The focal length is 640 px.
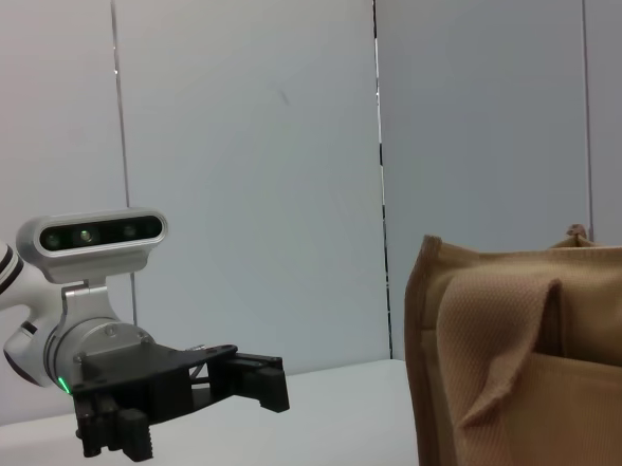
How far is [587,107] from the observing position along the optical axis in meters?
0.70

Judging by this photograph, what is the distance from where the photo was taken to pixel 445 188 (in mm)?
915

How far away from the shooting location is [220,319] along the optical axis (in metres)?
0.94

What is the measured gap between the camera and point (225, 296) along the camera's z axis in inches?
37.10

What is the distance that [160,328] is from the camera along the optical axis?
0.90 meters

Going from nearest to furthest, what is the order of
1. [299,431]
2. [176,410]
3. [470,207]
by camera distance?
[176,410]
[299,431]
[470,207]

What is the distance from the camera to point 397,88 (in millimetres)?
1003

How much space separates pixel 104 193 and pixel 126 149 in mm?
68

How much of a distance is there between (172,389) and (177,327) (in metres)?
0.53

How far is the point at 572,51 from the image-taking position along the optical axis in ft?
2.36

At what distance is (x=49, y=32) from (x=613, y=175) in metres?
0.70

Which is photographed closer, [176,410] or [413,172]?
[176,410]

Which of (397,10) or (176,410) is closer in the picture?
(176,410)

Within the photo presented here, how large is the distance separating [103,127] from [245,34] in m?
0.25

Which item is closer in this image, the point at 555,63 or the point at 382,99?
the point at 555,63

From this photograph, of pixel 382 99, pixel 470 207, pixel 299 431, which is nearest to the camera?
pixel 299 431

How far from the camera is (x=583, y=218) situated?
0.71 metres

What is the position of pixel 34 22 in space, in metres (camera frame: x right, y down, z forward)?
(-0.352, -0.268, 0.830)

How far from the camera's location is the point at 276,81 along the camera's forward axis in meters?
0.97

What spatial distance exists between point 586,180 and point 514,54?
0.616 feet

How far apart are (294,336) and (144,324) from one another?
229 mm

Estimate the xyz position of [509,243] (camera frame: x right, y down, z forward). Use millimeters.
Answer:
(252, 14, 815)

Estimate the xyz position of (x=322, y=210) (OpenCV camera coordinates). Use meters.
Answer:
(0.017, -0.035, 1.005)
